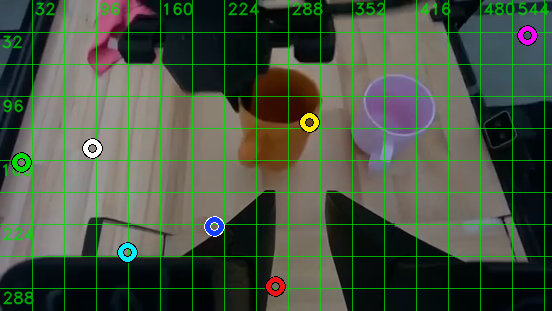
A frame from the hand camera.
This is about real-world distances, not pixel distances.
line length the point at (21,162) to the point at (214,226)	32.1 centimeters
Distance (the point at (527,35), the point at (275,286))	185.0 centimeters
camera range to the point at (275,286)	31.2 centimeters
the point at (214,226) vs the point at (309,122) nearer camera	the point at (309,122)
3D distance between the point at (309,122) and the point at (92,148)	35.1 centimeters
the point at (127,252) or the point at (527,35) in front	the point at (127,252)
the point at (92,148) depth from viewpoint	42.7 centimeters
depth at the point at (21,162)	42.3 centimeters
